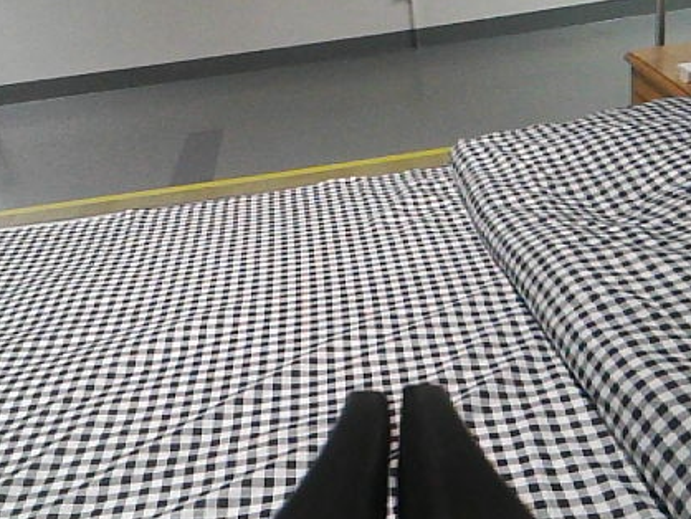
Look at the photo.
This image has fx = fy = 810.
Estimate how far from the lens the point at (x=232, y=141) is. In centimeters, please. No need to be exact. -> 349 cm.
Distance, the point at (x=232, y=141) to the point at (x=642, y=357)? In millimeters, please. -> 2888 mm.
